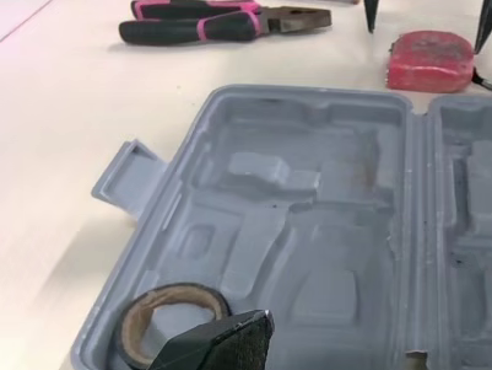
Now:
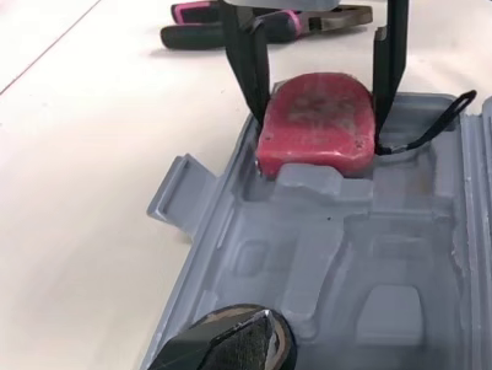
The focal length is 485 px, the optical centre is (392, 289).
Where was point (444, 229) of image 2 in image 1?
[383, 217]
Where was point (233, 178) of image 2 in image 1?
[183, 166]
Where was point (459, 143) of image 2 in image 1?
[403, 139]
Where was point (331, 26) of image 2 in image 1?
[291, 27]
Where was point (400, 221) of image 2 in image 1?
[343, 210]
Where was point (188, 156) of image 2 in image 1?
[136, 142]
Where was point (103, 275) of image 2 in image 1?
[48, 256]
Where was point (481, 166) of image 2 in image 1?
[422, 160]
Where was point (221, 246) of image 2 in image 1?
[166, 229]
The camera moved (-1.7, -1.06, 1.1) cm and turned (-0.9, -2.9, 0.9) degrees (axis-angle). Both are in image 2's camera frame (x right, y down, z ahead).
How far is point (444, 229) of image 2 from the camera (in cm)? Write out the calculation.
In image 1: (383, 217)
Lens distortion: small
Corrected for the turn = (383, 217) rotated by (0.9, 2.9, -0.9) degrees = (406, 209)
Disparity in x = 406 − 444 = -38 px
Pixels from centre = 406 − 392 = 14 px
Depth = (focal length × move right − pixels from centre × move ahead) / disparity = (485 × (-1.7) − 14 × 1.1) / (-38) = (-824.5 − 15.4) / (-38) = -839.9 / (-38) = 22.1 cm
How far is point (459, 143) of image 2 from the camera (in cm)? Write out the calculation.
In image 1: (403, 139)
Lens distortion: small
Corrected for the turn = (403, 139) rotated by (0.9, 2.9, -0.9) degrees = (425, 130)
Disparity in x = 425 − 459 = -34 px
Pixels from centre = 425 − 392 = 33 px
Depth = (focal length × move right − pixels from centre × move ahead) / disparity = (485 × (-1.7) − 33 × 1.1) / (-34) = (-824.5 − 36.3) / (-34) = -860.8 / (-34) = 25.3 cm
